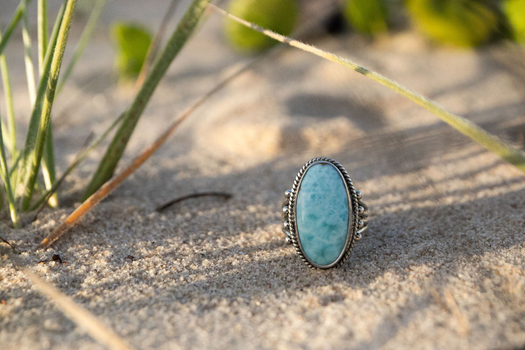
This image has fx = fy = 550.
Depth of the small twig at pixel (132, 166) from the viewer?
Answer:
15.1 cm
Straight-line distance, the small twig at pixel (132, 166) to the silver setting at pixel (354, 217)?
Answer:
6.1 cm
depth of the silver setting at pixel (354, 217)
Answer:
13.8 cm
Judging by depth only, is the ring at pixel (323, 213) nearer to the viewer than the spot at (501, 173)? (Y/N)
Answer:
Y
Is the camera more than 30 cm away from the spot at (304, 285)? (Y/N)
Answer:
N
